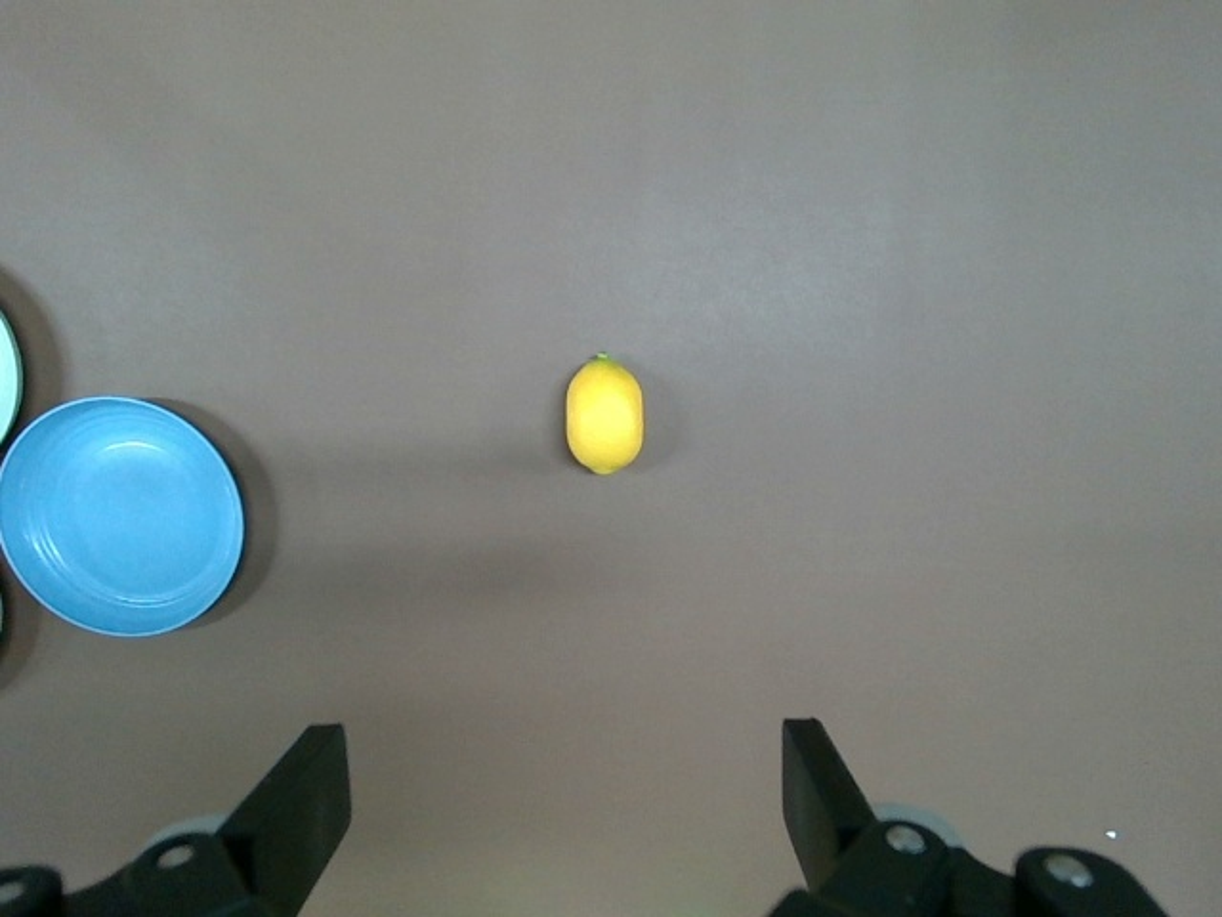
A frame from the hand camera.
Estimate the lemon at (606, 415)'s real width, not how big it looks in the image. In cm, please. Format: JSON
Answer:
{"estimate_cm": 6.1}
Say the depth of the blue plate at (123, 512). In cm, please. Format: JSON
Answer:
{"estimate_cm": 61.0}
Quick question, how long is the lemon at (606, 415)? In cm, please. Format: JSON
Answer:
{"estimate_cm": 9.2}
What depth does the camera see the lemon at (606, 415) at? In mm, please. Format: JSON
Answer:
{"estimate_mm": 548}
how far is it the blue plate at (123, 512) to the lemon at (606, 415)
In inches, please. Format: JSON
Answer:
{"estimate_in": 16.3}
